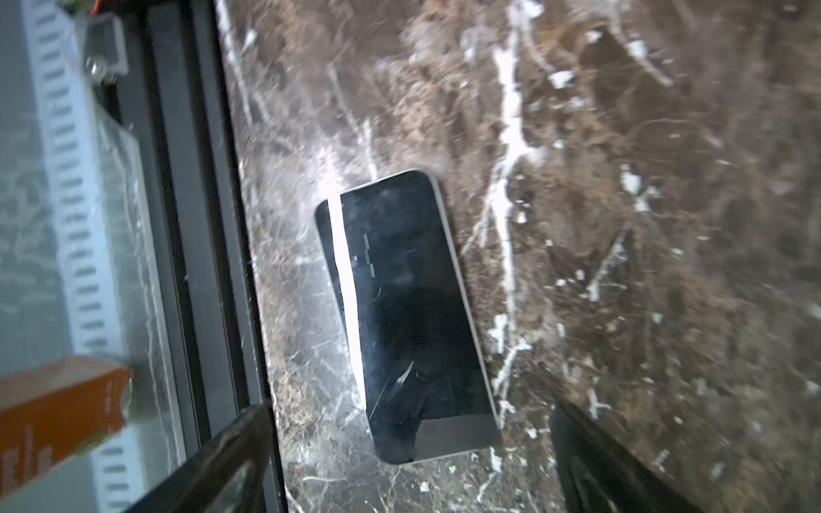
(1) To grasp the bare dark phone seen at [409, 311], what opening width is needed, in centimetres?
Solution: 7.2 cm
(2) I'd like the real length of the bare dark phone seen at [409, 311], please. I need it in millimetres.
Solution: 151 mm
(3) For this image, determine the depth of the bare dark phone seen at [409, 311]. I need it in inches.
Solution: 6.4 in
